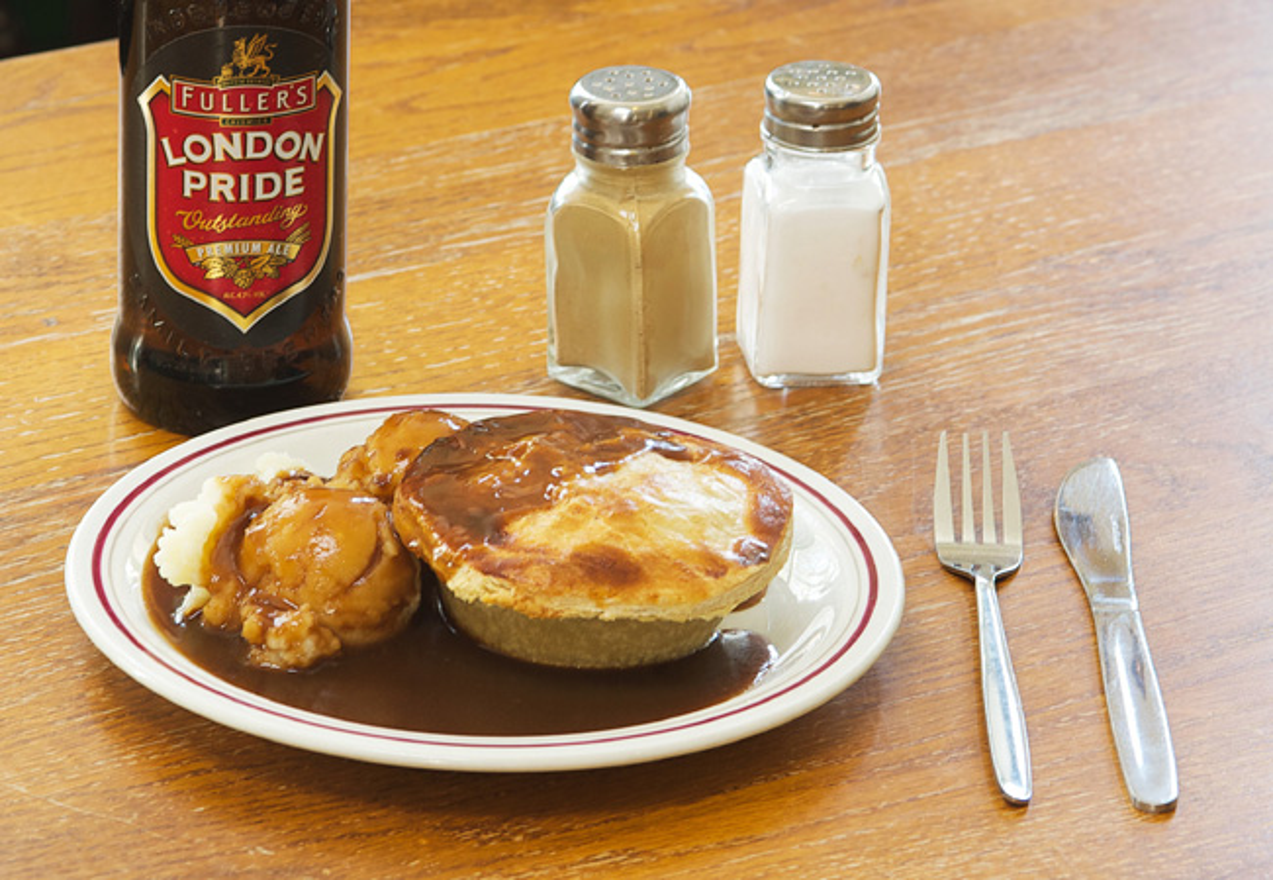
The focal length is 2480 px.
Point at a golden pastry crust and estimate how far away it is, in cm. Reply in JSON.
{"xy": [594, 520], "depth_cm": 66.3}
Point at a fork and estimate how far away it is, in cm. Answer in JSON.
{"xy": [988, 604], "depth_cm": 71.7}
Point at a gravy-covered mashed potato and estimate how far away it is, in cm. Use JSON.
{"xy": [300, 549], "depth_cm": 68.1}
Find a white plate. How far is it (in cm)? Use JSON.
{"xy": [796, 606], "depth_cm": 71.0}
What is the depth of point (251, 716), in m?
0.62
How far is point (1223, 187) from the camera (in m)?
1.01
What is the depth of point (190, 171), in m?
0.76
